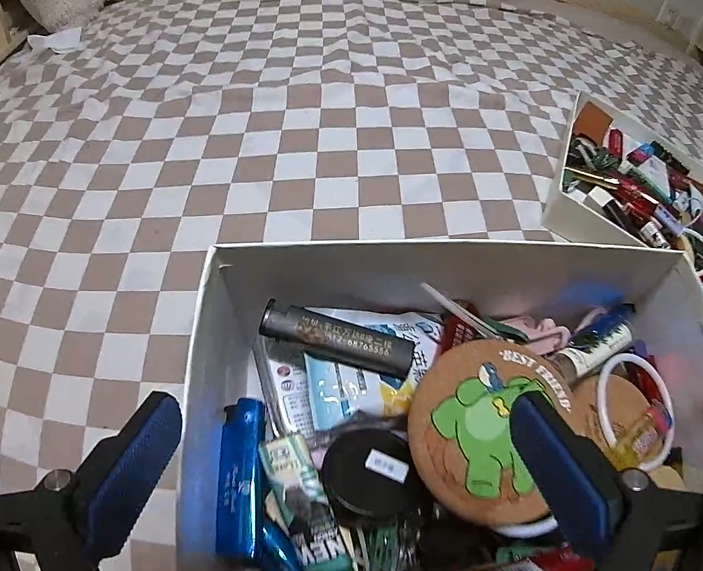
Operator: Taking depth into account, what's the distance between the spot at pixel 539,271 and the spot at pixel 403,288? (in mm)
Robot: 81
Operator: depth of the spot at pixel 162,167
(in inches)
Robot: 13.9
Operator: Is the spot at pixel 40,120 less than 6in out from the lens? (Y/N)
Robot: N
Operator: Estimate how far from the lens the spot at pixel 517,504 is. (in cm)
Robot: 15.0
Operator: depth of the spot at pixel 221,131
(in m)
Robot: 0.387
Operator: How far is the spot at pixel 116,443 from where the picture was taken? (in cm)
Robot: 7.8
